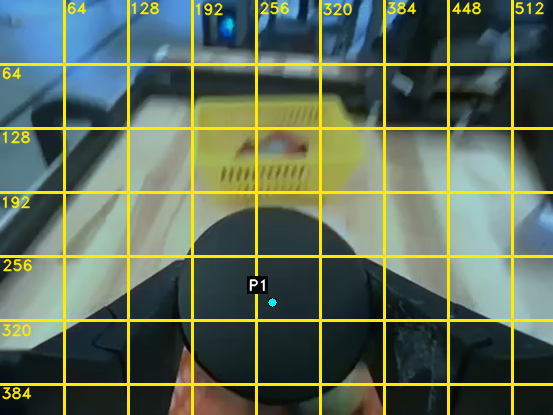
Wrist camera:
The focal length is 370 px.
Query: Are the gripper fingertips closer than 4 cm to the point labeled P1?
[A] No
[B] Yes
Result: [B] Yes
